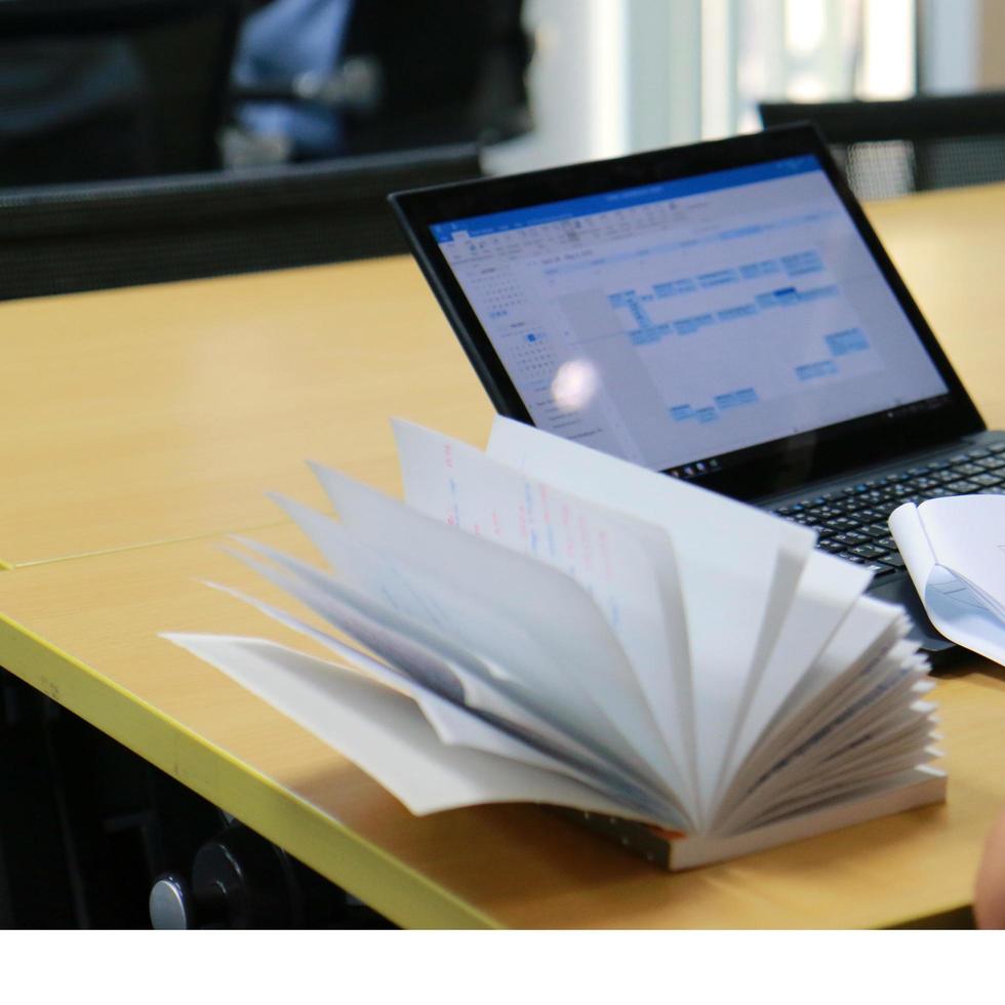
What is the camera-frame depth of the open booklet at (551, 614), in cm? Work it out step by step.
Edge pixels: (232, 540), (944, 796)
Actual size parallel to the image plane ≈ 37.1 cm
Size in the image = √((944 - 232)² + (796 - 540)²) = 757 px
Focal length ≈ 3580 px
Distance = focal length · actual size / size in the image = 3580 · 37.1 / 757 = 175.5 cm
